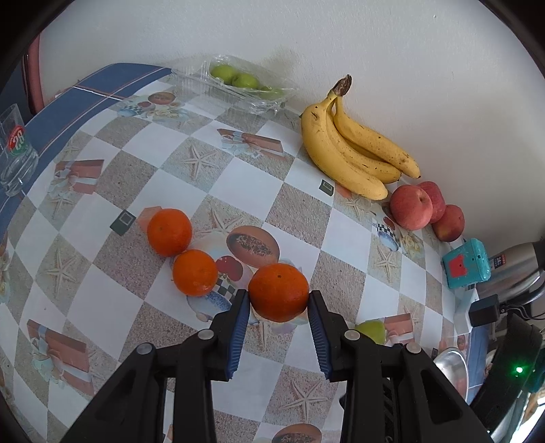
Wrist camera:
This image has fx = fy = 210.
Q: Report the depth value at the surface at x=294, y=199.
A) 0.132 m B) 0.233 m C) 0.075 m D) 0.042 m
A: B
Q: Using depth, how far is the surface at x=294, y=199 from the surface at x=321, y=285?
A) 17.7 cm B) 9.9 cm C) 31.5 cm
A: B
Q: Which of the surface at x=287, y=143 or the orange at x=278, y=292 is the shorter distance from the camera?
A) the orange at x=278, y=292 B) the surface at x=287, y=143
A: A
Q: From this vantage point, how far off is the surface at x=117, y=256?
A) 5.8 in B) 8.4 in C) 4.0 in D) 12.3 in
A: A
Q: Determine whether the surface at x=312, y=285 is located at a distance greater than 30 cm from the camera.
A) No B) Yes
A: A
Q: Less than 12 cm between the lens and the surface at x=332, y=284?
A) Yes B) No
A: B
